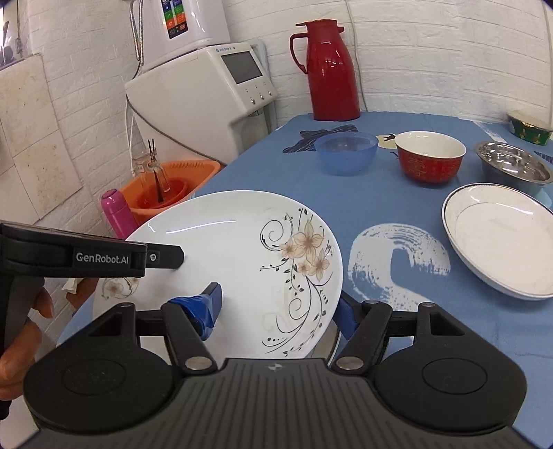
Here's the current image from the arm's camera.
(1) Need depth of point (161, 325) from the camera.
Solution: I'd estimate 0.079 meters.
(2) For point (202, 89) and point (373, 336), whose distance to the camera is larger?
Solution: It would be point (202, 89).
(3) How far is point (179, 198) from where the picture was taken?
Solution: Looks like 0.722 meters.
(4) farther from camera: point (263, 246) or point (390, 63)?
Solution: Point (390, 63) is farther.
(5) At what distance from the camera does point (193, 274) appear?
Solution: Roughly 0.165 meters.
